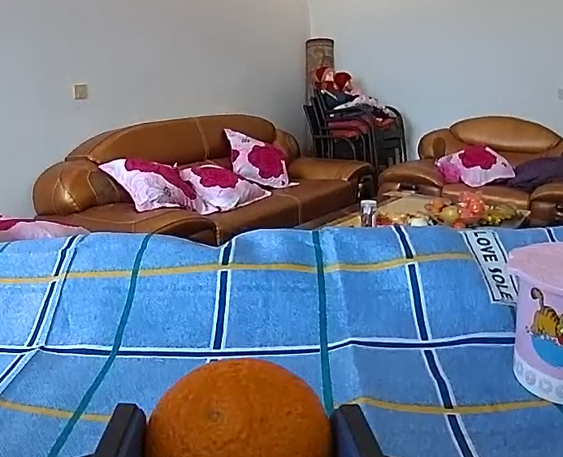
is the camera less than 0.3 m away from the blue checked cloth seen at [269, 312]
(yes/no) no
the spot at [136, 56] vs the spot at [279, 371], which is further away the spot at [136, 56]
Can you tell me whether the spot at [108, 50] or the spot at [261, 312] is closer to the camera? the spot at [261, 312]
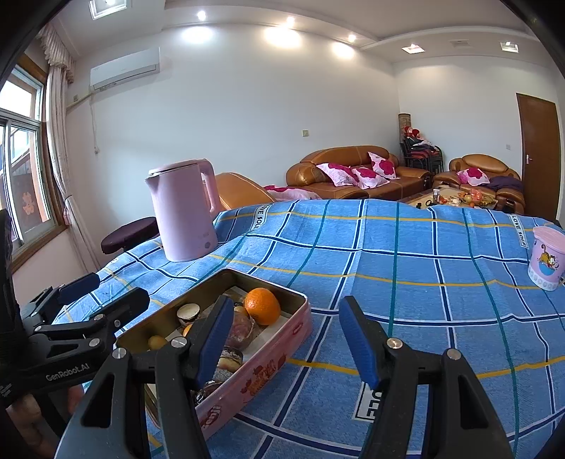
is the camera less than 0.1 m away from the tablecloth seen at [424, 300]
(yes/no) no
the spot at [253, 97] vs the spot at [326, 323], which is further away the spot at [253, 97]
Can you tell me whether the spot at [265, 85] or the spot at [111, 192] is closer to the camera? the spot at [111, 192]
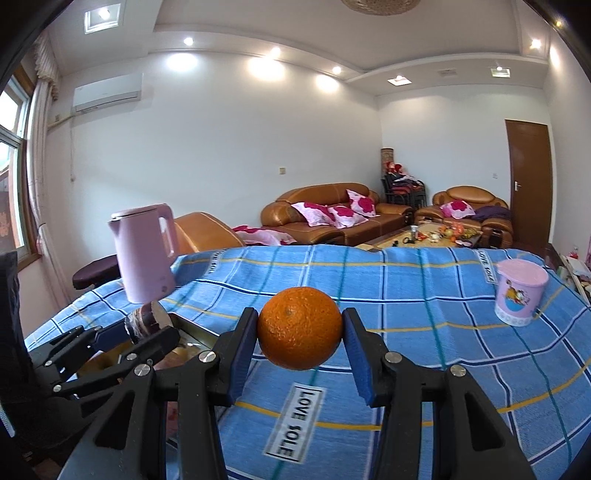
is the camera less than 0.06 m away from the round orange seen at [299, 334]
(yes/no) no
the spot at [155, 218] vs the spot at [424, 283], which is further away the spot at [155, 218]
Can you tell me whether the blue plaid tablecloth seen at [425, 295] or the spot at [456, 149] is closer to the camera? the blue plaid tablecloth seen at [425, 295]
